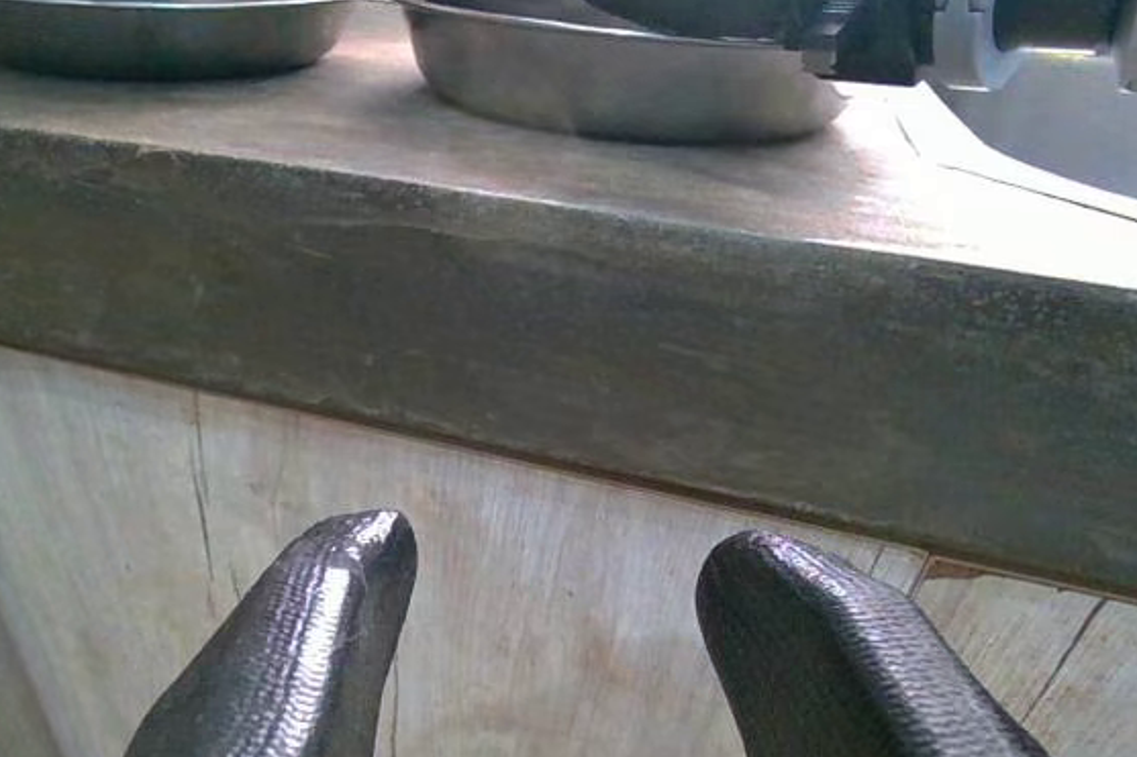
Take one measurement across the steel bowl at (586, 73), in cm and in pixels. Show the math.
Real size ≈ 14.8 cm
Endpoints: (412, 45), (835, 114)
Apparent size = √((835 - 412)² + (114 - 45)²) = 429 px
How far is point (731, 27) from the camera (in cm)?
24.0
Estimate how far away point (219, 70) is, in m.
0.312
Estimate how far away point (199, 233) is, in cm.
24.2
